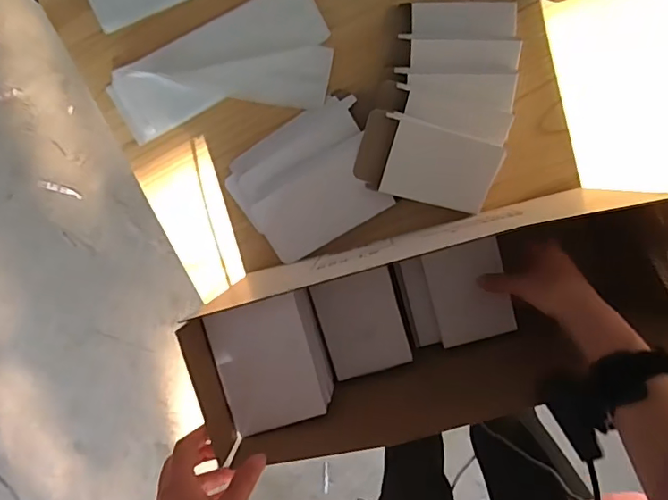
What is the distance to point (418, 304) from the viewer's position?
1.946ft

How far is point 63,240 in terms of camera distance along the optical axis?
1.237m

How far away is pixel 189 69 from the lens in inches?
25.46

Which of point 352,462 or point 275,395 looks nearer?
point 275,395

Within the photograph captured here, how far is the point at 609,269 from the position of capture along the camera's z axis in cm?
64.9

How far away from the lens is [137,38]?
2.147ft

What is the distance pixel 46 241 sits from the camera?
123.2 cm

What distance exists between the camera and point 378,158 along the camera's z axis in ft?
1.908

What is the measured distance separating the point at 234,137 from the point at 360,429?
1.283ft

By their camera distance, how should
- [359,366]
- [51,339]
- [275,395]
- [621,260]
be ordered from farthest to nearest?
[51,339] → [621,260] → [359,366] → [275,395]

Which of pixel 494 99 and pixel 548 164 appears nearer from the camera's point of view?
pixel 494 99

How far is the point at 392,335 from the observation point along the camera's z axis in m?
0.565

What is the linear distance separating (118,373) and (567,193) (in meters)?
1.124

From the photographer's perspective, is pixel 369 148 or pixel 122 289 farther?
pixel 122 289

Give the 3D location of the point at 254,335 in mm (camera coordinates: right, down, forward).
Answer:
(-73, 79, 488)

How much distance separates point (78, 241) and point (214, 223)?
0.710 metres

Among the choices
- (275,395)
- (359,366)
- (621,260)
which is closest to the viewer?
(275,395)

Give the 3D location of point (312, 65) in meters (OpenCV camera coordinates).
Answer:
(-0.025, -0.228, 0.637)

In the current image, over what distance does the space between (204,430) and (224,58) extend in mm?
440

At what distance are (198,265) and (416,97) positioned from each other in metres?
0.344

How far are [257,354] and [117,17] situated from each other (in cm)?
45.8

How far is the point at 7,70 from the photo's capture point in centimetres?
122.2

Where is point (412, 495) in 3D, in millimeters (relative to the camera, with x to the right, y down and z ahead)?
(118, 365, 766)
